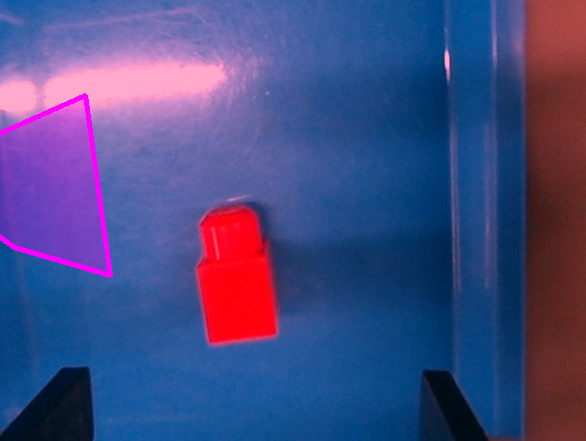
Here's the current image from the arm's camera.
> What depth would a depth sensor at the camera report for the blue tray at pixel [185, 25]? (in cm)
25.5 centimeters.
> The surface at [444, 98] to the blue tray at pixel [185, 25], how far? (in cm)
12.5 centimeters.
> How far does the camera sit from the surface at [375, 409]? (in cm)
29.8 centimeters.
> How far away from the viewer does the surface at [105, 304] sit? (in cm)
28.4 centimeters.
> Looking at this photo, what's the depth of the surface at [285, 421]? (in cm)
29.9 centimeters.
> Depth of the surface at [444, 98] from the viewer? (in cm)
26.4 centimeters.
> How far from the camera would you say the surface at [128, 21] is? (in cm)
25.4 centimeters.
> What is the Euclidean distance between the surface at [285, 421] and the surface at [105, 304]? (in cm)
11.1 centimeters.
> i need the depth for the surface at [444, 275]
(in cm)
28.3 centimeters.
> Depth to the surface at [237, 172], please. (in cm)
27.1 centimeters.
